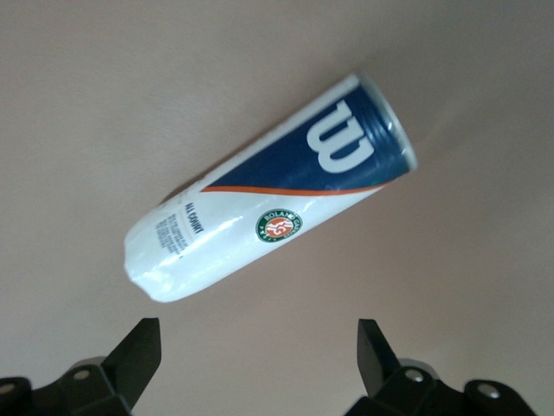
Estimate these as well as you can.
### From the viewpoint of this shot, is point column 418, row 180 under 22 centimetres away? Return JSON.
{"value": false}

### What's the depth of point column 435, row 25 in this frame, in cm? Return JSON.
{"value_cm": 22.9}

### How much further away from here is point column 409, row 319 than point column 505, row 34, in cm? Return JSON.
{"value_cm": 10.9}

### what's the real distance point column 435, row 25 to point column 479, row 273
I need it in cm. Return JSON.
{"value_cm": 22.0}

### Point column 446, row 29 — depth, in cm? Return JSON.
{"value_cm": 23.0}

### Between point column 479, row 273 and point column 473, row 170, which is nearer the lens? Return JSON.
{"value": "point column 473, row 170"}

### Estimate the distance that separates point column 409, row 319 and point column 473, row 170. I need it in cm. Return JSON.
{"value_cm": 16.0}

